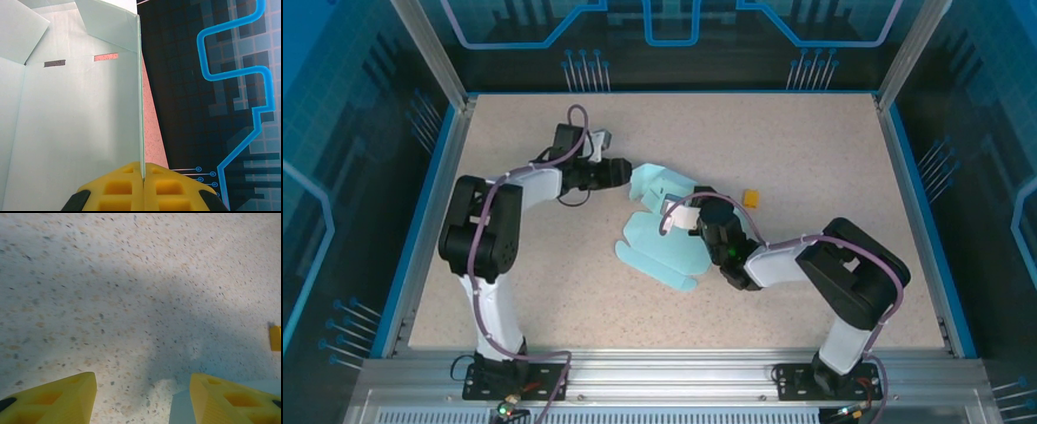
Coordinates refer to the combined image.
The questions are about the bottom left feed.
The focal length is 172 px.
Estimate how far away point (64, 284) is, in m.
0.121
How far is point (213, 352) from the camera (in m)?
0.201
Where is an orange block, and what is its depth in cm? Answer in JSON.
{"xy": [275, 337], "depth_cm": 28.1}
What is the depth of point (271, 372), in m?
0.275
